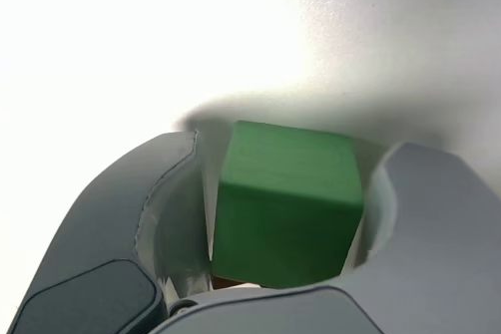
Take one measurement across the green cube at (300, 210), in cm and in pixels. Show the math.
Physical size ≈ 3.8 cm
Opposite edges: (218, 198), (360, 219)
Size in pixels = √((360 − 218)² + (219 − 198)²) = 144 px
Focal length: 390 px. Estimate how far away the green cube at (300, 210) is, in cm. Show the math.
Depth = focal length × physical size ÷ size in pixels = 390 × 3.8 ÷ 144 = 10.3 cm
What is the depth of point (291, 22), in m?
0.12
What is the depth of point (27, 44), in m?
0.14
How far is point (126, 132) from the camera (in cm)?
15.4
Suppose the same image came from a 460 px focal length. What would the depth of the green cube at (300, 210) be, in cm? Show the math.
Depth = focal length × physical size ÷ size in pixels = 460 × 3.8 ÷ 144 = 12.1 cm
